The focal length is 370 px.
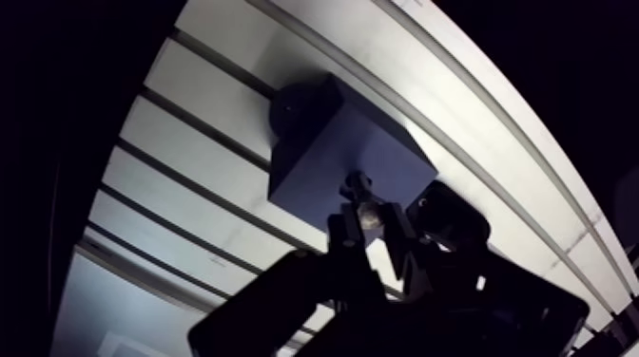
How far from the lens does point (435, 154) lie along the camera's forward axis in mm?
285

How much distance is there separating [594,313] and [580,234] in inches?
9.66

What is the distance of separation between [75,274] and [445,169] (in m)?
0.38

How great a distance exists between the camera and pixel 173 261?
1.081 ft

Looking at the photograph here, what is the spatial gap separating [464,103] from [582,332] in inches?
21.27

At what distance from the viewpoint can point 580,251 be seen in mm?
358

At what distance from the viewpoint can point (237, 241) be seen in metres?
0.32

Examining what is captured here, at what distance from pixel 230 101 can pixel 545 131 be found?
0.891 ft

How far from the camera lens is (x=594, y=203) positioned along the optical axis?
32.2 centimetres

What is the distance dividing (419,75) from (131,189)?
0.823 feet

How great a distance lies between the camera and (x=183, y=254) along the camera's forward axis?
32.6cm

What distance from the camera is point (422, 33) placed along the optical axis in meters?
0.24

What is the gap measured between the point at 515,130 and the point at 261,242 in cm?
24.8

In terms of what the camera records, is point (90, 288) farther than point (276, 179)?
Yes

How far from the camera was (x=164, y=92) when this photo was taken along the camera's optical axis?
249 millimetres

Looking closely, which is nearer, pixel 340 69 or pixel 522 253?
pixel 340 69

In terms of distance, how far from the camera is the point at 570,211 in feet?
1.06

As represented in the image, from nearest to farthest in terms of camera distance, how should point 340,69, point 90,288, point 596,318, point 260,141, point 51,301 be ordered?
point 340,69 → point 260,141 → point 90,288 → point 51,301 → point 596,318

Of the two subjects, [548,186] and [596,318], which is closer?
[548,186]

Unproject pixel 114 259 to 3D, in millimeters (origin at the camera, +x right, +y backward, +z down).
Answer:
(-192, -326, 78)

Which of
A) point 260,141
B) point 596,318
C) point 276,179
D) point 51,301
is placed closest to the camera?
point 276,179

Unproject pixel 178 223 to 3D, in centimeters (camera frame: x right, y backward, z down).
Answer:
(-11.2, -30.7, 3.7)

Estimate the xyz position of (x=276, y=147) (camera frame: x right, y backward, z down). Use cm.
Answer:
(-2.1, -26.2, -2.5)
